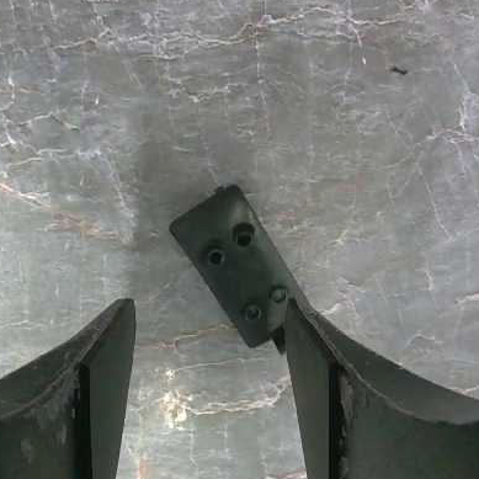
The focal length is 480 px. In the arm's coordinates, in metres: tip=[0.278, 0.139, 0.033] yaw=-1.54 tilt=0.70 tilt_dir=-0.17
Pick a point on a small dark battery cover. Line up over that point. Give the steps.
Small dark battery cover: pixel (222, 235)
Going straight down, the gripper lands at: (198, 290)
Gap right in the image ≈ 0.006 m
Gap up in the image ≈ 0.022 m
Image right, in the arm's axes = (cos(yaw), sin(yaw)) = (cos(-1.54), sin(-1.54)) = (0.031, -1.000)
Image up, in the arm's axes = (-sin(yaw), cos(yaw)) = (1.000, 0.031)
Move = gap right × image right + gap up × image up = 0.006 × (0.031, -1.000) + 0.022 × (1.000, 0.031) = (0.022, -0.005) m
Goal = tip + move = (0.278, 0.139) + (0.022, -0.005) = (0.300, 0.134) m
Length of the move = √(0.022² + (-0.005)²) = 0.023 m
Lined up to begin with (within 0.02 m)? 0.023 ≥ 0.02, so no
